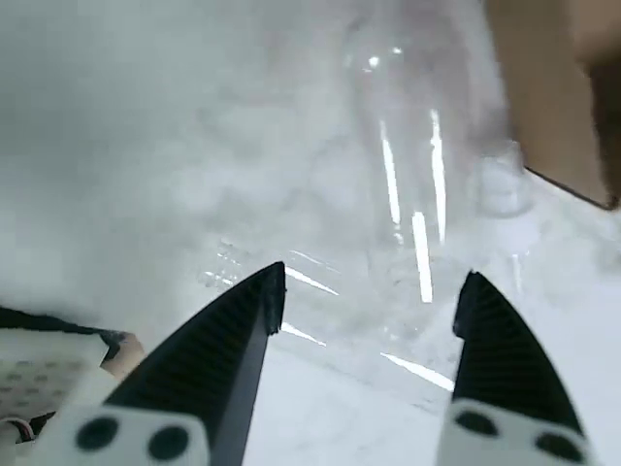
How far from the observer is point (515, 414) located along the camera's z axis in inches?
3.13

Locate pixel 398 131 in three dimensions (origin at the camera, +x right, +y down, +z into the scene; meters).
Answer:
(0.033, -0.042, 0.182)

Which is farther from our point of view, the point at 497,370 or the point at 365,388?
the point at 365,388

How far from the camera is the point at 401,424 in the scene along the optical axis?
0.779 ft

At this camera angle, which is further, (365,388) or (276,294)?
(365,388)

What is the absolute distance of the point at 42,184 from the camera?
176 millimetres

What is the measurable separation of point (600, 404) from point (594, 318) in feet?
0.189

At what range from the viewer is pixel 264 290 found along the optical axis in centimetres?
12.6

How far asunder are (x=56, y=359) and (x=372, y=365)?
0.469 ft

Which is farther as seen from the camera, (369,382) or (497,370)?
(369,382)

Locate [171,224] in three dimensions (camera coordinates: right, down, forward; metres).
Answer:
(-0.063, -0.004, 0.187)

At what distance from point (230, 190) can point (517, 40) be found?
12.6cm

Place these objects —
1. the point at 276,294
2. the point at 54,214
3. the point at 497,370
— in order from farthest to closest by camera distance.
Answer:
1. the point at 54,214
2. the point at 276,294
3. the point at 497,370

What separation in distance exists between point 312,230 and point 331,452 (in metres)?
0.130

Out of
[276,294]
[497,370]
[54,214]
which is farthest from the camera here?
[54,214]

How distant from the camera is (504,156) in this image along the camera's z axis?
191 mm

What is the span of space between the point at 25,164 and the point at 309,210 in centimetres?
11.4

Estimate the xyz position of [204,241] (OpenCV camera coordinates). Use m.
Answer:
(-0.050, 0.003, 0.190)

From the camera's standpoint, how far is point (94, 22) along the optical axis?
15.8 centimetres

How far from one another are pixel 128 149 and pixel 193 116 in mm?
29

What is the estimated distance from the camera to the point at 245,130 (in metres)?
0.176

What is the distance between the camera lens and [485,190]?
0.195 meters

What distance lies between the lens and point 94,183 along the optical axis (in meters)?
0.178
